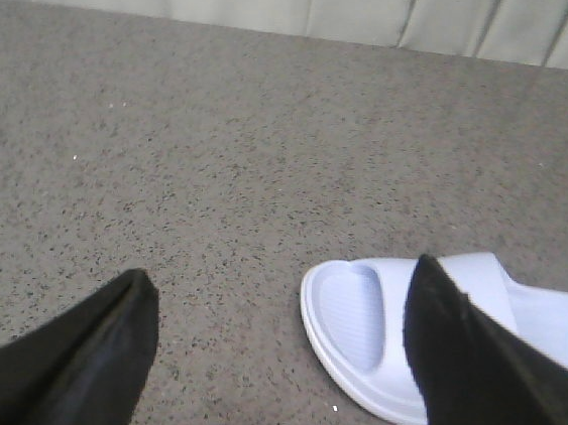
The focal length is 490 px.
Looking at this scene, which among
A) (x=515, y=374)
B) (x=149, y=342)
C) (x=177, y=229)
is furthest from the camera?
(x=177, y=229)

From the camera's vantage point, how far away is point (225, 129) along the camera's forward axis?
460mm

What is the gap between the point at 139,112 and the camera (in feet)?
1.509

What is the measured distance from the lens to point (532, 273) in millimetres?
388

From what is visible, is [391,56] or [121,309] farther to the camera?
[391,56]

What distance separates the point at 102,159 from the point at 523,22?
511 mm

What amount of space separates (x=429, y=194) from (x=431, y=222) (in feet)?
0.109

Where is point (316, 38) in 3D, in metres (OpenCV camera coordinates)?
(0.040, -0.214, 0.602)

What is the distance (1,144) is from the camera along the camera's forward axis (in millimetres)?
408

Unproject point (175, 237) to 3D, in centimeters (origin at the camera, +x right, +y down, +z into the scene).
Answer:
(-8.0, 1.8, 36.8)

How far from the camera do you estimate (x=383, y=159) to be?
460mm

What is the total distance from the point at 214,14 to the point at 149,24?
7.6 cm

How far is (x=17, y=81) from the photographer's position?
18.37 inches

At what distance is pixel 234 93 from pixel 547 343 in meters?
0.352

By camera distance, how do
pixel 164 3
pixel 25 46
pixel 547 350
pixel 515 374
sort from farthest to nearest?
pixel 164 3, pixel 25 46, pixel 547 350, pixel 515 374

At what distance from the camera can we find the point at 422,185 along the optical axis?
442 millimetres

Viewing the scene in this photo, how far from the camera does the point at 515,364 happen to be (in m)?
0.077

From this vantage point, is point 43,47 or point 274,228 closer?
point 274,228

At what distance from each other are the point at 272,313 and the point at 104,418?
25.1 cm

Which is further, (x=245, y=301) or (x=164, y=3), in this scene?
(x=164, y=3)

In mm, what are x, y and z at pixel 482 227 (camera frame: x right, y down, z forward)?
(167, 12, 416)

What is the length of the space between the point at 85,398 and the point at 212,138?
38.2cm

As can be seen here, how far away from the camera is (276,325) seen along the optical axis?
1.084 ft
